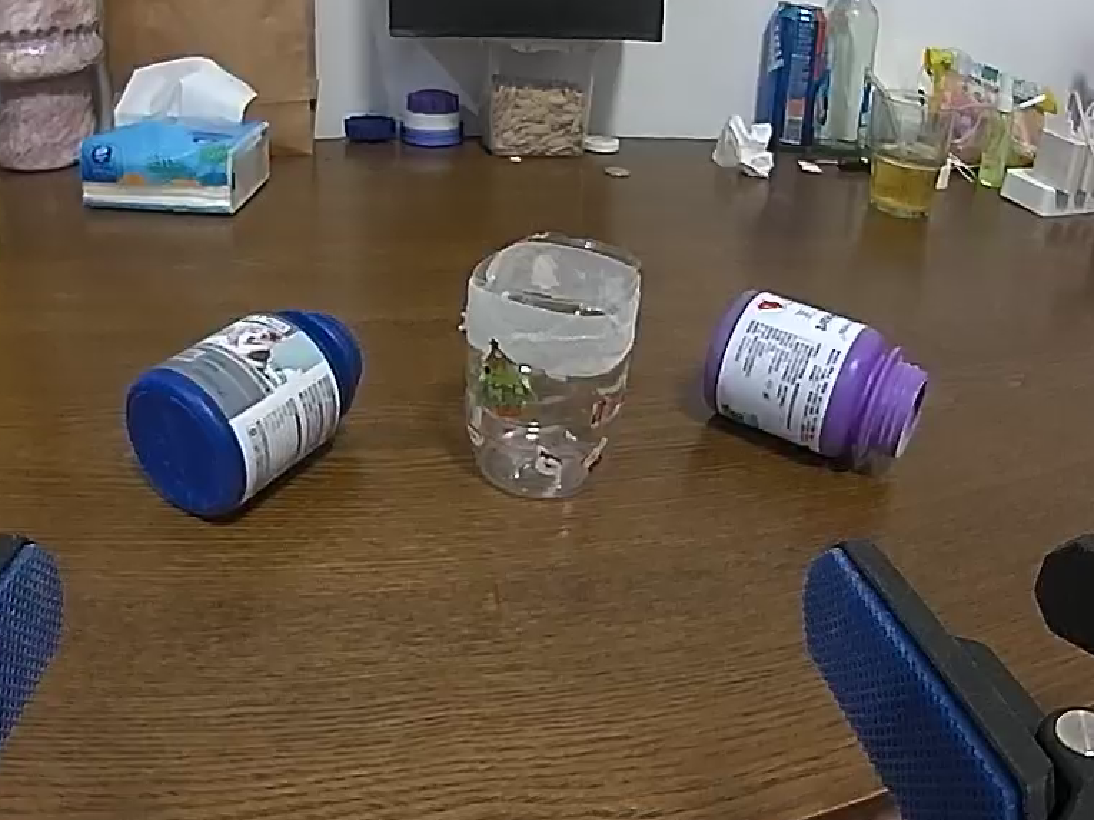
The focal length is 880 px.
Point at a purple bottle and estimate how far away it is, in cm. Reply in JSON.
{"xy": [812, 361], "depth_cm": 36.0}
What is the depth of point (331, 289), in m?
0.549
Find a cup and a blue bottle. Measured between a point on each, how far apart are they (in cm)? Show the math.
Cup: pixel (552, 365), depth ≈ 32.5 cm
Blue bottle: pixel (245, 411), depth ≈ 31.8 cm
Difference in the image plane ≈ 11.5 cm
Depth difference = 32.5 − 31.8 = 0.7 cm
Distance = √(difference in the image plane² + depth difference²) = √(11.5² + 0.7²) = 11.5 cm
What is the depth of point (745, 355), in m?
0.379
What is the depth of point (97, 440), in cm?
38.3
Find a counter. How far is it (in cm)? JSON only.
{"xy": [438, 709], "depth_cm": 25.3}
